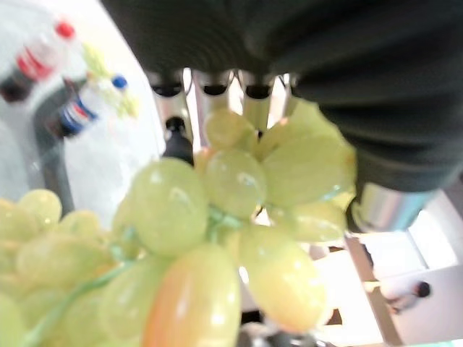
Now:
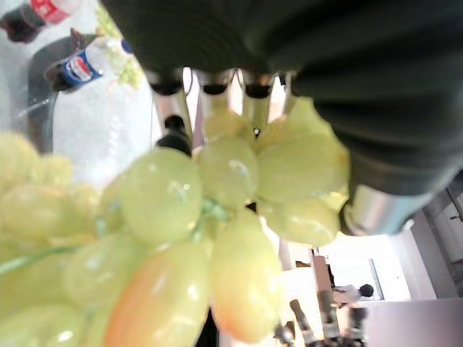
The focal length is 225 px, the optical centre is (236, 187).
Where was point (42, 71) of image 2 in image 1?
[43, 123]
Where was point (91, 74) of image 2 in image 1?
[89, 115]
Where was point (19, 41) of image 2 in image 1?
[17, 101]
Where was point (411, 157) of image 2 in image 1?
on the gripper
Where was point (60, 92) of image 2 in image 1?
[65, 139]
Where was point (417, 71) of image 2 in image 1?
on the gripper
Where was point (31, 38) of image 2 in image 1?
[27, 95]
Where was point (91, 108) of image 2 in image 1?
[97, 146]
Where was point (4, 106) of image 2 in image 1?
[17, 165]
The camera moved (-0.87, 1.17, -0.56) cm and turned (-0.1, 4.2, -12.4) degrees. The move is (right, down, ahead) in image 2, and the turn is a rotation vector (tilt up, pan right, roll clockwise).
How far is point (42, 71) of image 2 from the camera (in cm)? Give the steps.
Match in image 1: (43, 123)
Lens distortion: small
Without the rotation = (43, 123) rotated by (0.1, -4.2, 12.4) degrees = (33, 74)
Parallax in x = 33 - 42 = -9 px, too small to triangulate
Depth ≈ 49.0 cm
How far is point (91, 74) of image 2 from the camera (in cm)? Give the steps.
Match in image 1: (89, 115)
Lens distortion: small
Without the rotation = (89, 115) rotated by (0.1, -4.2, 12.4) degrees = (85, 78)
Parallax in x = 85 - 91 = -6 px, too small to triangulate
Depth ≈ 47.4 cm
